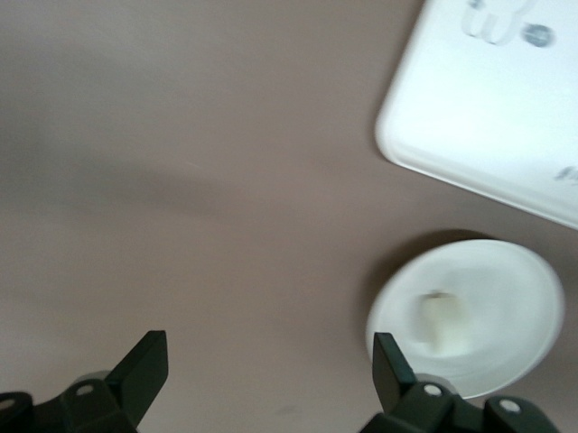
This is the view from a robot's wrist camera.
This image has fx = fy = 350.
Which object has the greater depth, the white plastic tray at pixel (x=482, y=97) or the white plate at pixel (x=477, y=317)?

white plate

